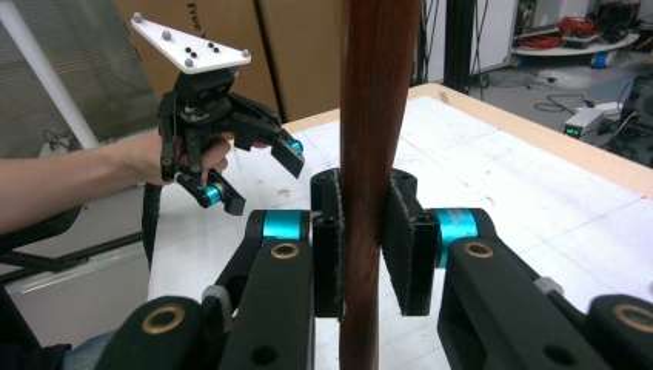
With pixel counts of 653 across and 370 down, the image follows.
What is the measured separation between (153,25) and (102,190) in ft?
0.65

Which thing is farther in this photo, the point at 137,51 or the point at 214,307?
the point at 137,51

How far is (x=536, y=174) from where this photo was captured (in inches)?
15.67

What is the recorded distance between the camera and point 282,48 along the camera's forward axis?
70.36 inches

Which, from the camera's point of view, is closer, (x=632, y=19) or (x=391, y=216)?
(x=391, y=216)

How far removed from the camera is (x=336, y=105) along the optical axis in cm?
205.1

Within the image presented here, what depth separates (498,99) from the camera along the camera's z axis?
7.178 ft

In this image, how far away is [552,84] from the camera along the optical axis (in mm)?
2234

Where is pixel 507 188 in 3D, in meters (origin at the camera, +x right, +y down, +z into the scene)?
(0.208, 0.006, 0.385)

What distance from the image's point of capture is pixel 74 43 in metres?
2.19

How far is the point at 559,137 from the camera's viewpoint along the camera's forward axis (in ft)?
1.61

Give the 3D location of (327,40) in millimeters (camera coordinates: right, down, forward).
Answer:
(2, -790, 1845)

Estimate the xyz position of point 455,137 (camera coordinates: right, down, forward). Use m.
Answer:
(0.193, -0.069, 0.504)

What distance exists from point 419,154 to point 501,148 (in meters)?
0.11

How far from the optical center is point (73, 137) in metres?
2.12

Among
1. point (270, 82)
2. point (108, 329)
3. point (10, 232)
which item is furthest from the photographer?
point (270, 82)

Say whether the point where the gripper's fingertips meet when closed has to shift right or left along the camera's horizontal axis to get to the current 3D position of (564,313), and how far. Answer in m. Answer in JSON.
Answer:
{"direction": "right", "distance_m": 0.035}

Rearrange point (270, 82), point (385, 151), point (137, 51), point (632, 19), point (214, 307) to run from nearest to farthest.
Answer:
point (214, 307) → point (385, 151) → point (137, 51) → point (270, 82) → point (632, 19)

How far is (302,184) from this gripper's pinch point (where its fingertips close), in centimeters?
35.0

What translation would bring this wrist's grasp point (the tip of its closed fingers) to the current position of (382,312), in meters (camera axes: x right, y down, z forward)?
(0.038, 0.101, 0.168)

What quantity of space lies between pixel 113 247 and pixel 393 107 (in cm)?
168.3

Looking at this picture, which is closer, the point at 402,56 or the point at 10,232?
the point at 402,56

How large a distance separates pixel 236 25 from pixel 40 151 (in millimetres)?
1629

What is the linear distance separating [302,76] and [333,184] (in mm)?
1904

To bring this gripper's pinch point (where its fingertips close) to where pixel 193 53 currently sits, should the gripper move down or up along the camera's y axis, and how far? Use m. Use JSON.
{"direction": "up", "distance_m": 0.117}

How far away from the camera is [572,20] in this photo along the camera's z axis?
2.42 meters

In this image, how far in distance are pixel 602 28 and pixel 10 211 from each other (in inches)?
133.71
